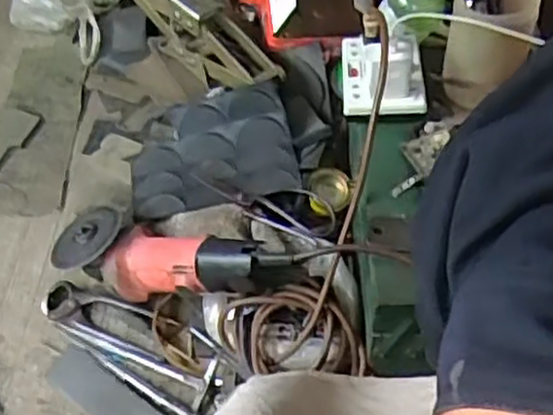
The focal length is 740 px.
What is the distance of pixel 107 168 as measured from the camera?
82.0 cm

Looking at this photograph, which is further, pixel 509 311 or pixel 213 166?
pixel 213 166

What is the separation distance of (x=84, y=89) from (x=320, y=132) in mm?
311

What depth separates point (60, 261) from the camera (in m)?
0.752

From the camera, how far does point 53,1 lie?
2.869 ft

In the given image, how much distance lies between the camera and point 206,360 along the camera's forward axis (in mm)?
750

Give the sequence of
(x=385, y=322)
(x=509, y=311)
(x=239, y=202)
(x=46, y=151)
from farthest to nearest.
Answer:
(x=46, y=151) > (x=239, y=202) > (x=385, y=322) > (x=509, y=311)

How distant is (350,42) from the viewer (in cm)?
74.0

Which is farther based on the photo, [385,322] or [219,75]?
[219,75]

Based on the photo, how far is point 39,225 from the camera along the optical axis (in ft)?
2.719

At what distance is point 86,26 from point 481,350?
79.5cm

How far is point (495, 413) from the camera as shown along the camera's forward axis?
0.206 metres

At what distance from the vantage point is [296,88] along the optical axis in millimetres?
804

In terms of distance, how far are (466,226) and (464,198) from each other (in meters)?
0.011

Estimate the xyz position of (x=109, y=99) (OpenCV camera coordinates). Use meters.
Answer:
(-0.206, -0.133, 0.900)

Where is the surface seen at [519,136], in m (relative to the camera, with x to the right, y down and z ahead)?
(0.080, -0.024, 0.250)

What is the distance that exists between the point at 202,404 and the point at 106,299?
0.153 metres

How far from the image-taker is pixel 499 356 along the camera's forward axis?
215mm

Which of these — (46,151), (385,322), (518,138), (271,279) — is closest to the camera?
(518,138)

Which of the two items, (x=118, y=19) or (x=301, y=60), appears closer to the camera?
(x=301, y=60)

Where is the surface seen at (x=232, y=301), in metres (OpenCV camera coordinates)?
(-0.043, 0.091, 0.716)

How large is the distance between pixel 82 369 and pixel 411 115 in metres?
0.412

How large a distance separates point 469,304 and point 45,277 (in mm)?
646
